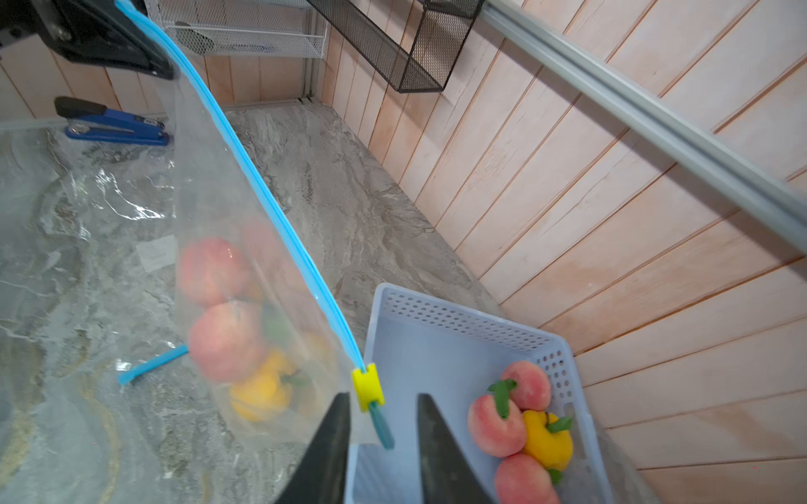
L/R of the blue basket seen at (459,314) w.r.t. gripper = right
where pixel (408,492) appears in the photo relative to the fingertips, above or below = below
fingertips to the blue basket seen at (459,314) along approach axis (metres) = 0.301
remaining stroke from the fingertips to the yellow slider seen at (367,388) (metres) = 0.008
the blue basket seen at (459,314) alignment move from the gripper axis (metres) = 0.113 to the right; 0.204 down
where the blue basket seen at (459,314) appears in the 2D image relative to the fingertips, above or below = above
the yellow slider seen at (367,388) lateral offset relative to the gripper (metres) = 0.008 to the left
